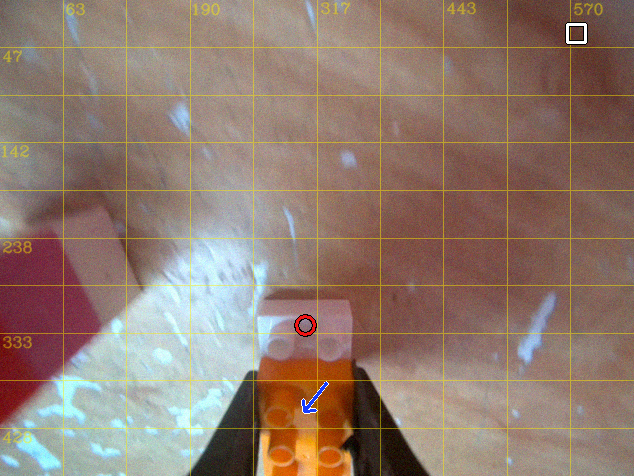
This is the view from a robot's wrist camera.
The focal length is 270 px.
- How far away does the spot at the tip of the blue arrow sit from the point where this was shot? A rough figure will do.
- Around 85 mm.
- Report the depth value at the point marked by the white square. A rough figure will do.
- 71 mm or so.
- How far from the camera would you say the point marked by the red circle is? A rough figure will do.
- It's 89 mm away.
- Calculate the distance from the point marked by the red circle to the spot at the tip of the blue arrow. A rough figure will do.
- ~24 mm
